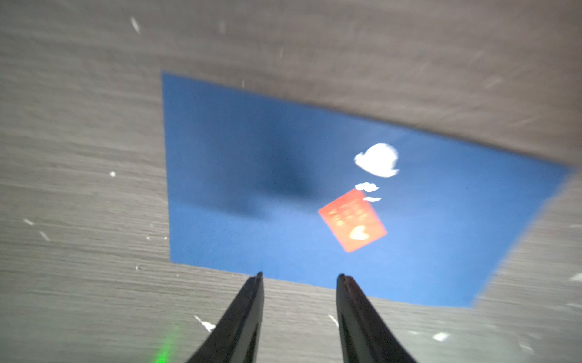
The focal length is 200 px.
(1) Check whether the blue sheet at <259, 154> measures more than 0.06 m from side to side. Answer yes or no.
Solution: yes
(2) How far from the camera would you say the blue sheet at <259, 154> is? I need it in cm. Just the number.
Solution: 10.8
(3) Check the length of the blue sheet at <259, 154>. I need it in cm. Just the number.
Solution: 21.7
